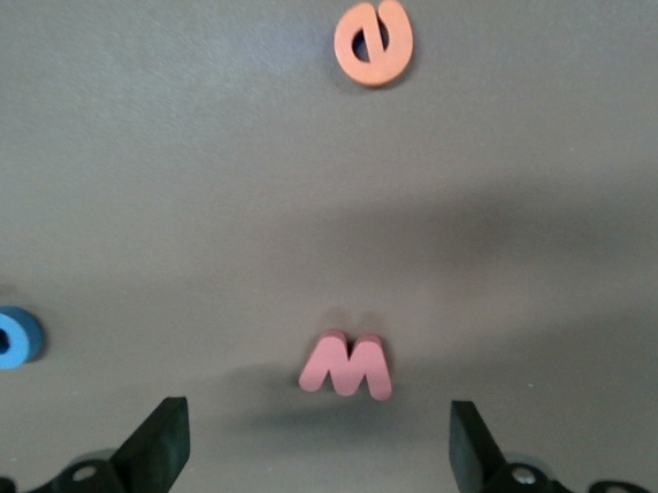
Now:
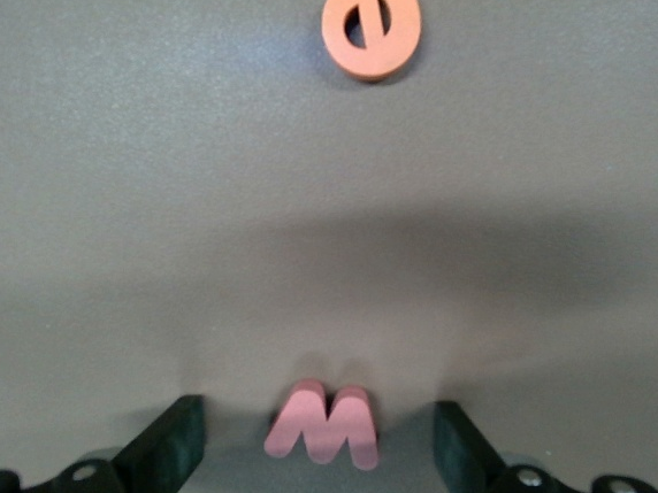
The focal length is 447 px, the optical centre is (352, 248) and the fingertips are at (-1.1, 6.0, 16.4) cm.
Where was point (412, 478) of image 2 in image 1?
[420, 408]
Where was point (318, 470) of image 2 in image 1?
[343, 402]
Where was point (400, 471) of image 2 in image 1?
[411, 402]
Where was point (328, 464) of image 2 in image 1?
[351, 396]
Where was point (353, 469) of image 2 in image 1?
[371, 399]
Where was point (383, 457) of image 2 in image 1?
[396, 391]
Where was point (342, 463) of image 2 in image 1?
[362, 394]
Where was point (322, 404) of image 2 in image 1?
[345, 347]
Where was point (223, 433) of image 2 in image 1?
[266, 373]
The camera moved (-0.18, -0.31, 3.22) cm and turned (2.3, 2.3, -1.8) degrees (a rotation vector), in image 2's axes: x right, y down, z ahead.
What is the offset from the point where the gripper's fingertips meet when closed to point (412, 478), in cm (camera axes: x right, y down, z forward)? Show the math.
Match in image 1: (420, 408)
Lens distortion: small
With the camera's turn undone = (420, 408) rotated by (-2.3, -2.3, 1.8) degrees = (397, 429)
Parallax in y = 429 - 478 = -49 px
Pixels from centre = 429 - 248 = 181 px
Depth = (focal length × move down - pixels from centre × move ahead) / parallax = (447 × (-0.31) - 181 × 3.22) / (-49) = (-138.57 - 582.82) / (-49) = -721.39 / (-49) = 14.7 cm
Right of the camera = (x - centre x) × depth / focal length = (412 - 352) × 14.7 / 447 = 2.0 cm
Down from the camera = (y - centre y) × depth / focal length = (478 - 248) × 14.7 / 447 = 7.6 cm
Offset = (right, down, depth) - fingertips = (2.0, 7.6, 14.7) - (-1.1, 6.0, 16.4) = (3.1, 1.6, -1.7) cm
Is that point where the fingertips would close? maybe
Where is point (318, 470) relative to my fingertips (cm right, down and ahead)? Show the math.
Match in image 1: (343, 402)
Lens distortion: small
With the camera's turn undone = (343, 402) rotated by (-2.3, -2.3, 1.8) degrees = (320, 422)
Parallax in y = 422 - 470 = -48 px
Pixels from centre = 422 - 248 = 174 px
Depth = (focal length × move down - pixels from centre × move ahead) / parallax = (447 × (-0.31) - 174 × 3.22) / (-48) = (-138.57 - 560.28) / (-48) = -698.85 / (-48) = 14.6 cm
Right of the camera = (x - centre x) × depth / focal length = (318 - 352) × 14.6 / 447 = -1.1 cm
Down from the camera = (y - centre y) × depth / focal length = (470 - 248) × 14.6 / 447 = 7.3 cm
Offset = (right, down, depth) - fingertips = (-1.1, 7.3, 14.6) - (-1.1, 6.0, 16.4) = (0.0, 1.3, -1.8) cm
Is that point where the fingertips would close? maybe
